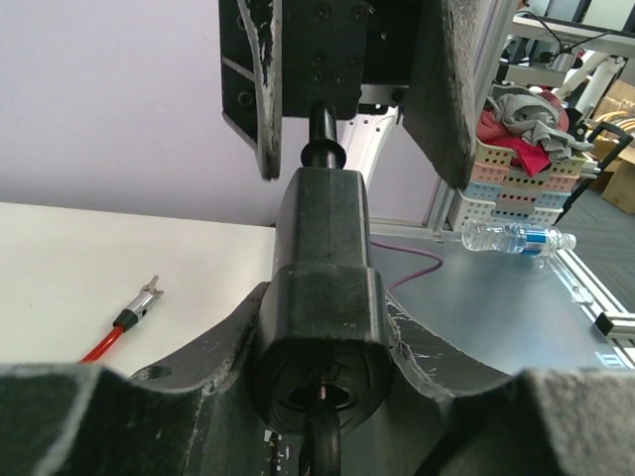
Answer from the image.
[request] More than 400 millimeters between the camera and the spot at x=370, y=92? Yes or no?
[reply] no
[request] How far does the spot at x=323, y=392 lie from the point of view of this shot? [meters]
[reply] about 0.081 meters
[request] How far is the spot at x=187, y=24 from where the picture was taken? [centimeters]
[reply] about 65.8 centimeters
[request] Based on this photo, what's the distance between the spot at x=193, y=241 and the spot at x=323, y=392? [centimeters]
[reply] about 68.2 centimeters
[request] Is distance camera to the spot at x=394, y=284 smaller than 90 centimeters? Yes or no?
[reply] yes
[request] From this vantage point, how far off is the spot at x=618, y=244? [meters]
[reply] about 2.688 meters
